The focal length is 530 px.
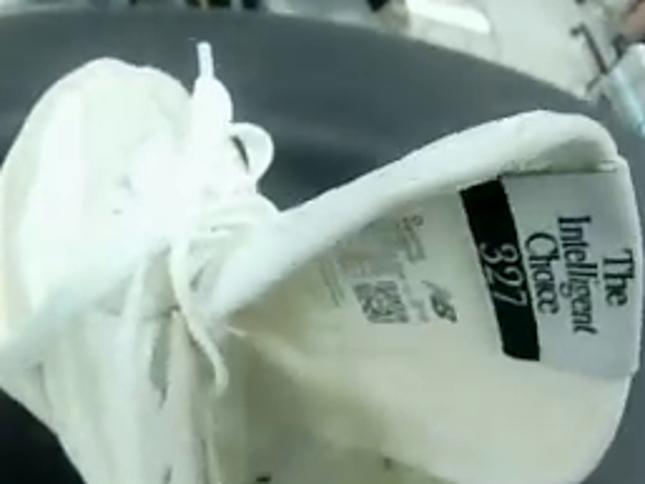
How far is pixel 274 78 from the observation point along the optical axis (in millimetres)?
294

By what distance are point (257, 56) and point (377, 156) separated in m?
0.09

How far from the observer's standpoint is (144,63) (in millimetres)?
275

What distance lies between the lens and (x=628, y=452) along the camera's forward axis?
26.8cm

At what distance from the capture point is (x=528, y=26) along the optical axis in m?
1.90

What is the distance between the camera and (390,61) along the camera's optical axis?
0.33 meters

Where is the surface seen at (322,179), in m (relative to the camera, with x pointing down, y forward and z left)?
(-0.032, 0.270, -0.001)

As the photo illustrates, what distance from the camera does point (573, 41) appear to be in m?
1.99

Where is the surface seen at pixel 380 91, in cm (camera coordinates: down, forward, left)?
(-9.2, 31.5, -3.8)

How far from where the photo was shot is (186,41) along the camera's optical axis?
0.29 metres

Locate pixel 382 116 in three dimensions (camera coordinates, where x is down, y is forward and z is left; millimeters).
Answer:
(-74, 305, -37)

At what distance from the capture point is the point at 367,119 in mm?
300

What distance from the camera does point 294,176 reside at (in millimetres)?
266
